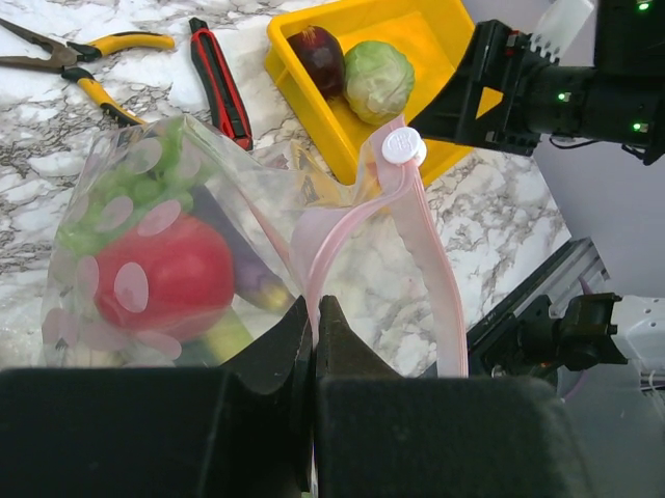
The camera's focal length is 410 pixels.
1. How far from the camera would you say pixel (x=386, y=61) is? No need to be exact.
around 473 mm
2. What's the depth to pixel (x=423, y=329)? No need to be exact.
around 524 mm
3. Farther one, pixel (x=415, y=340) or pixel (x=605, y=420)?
pixel (x=605, y=420)
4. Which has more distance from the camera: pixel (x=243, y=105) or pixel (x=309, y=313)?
pixel (x=243, y=105)
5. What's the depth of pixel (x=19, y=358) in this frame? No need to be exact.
around 308 mm
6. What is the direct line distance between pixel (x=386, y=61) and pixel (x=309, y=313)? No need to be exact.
around 434 mm
